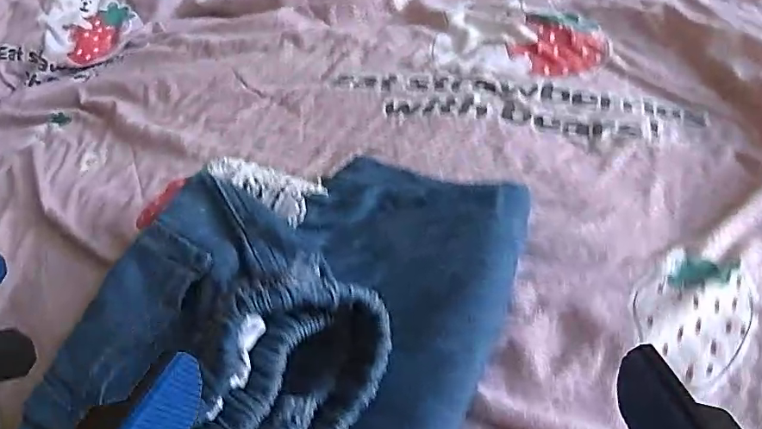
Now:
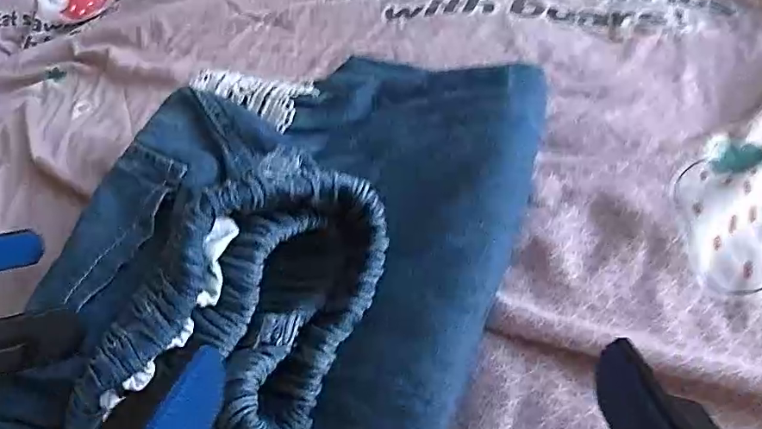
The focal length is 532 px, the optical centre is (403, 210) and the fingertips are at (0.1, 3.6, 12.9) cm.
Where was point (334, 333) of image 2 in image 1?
[345, 417]
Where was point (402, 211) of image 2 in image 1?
[402, 316]
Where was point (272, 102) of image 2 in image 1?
[286, 197]
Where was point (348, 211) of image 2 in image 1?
[359, 316]
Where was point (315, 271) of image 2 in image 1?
[324, 359]
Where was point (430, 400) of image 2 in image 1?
out of view
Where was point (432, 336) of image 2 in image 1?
[424, 421]
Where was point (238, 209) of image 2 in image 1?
[269, 311]
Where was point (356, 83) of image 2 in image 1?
[362, 185]
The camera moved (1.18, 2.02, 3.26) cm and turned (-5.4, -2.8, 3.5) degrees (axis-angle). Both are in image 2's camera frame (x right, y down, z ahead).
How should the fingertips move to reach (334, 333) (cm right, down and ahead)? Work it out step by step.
Same point in image 1: (345, 417)
Lens distortion: small
Corrected for the turn = (345, 417) rotated by (5.4, 2.8, -3.5) degrees = (383, 363)
Parallax in x = 383 - 334 = 49 px
Pixels from centre = 383 - 403 = -20 px
Depth = (focal length * move right - pixels from centre * move ahead) / parallax = (532 * 1.18 - (-20) * 3.26) / 49 = (627.76 - (-65.2)) / 49 = 692.96 / 49 = 14.1 cm
Right of the camera ≈ -1.9 cm
Down from the camera ≈ 3.4 cm
Offset = (right, down, depth) - fingertips = (-1.9, 3.4, 14.1) - (0.1, 3.6, 12.9) = (-2.0, -0.2, 1.2) cm
Is that point where the fingertips would close? maybe
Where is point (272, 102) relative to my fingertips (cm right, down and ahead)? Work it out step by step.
Same point in image 1: (286, 197)
Lens distortion: too large to triangulate
Depth by eye ≈ 22.8 cm
Right of the camera ≈ -5.8 cm
Down from the camera ≈ -4.8 cm
Offset = (right, down, depth) - fingertips = (-5.8, -4.8, 22.8) - (0.1, 3.6, 12.9) = (-5.9, -8.4, 9.9) cm
Is that point where the fingertips would close? no
